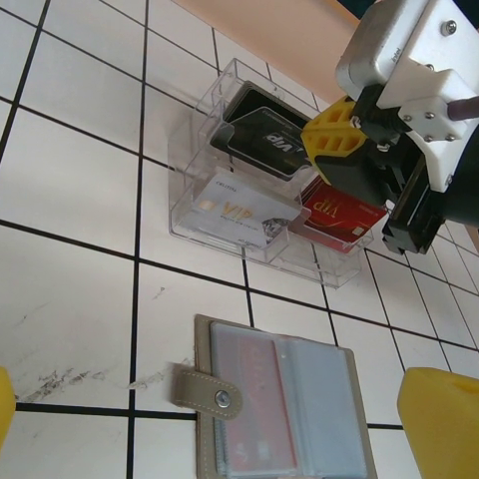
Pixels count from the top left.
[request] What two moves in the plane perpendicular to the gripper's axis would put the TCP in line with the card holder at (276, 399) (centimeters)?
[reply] 5.0 cm right / 14.6 cm down
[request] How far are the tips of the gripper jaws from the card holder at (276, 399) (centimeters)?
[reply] 19.9 cm
